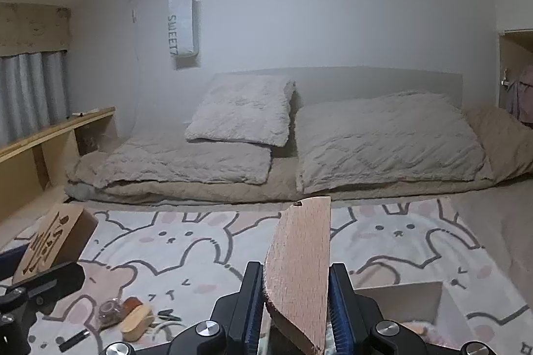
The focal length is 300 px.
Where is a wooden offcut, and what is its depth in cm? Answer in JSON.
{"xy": [297, 256], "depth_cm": 11.9}
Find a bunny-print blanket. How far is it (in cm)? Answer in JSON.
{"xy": [178, 261], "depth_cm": 68.7}
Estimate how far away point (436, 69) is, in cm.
120.4
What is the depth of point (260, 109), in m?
1.08
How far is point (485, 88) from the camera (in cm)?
122.0
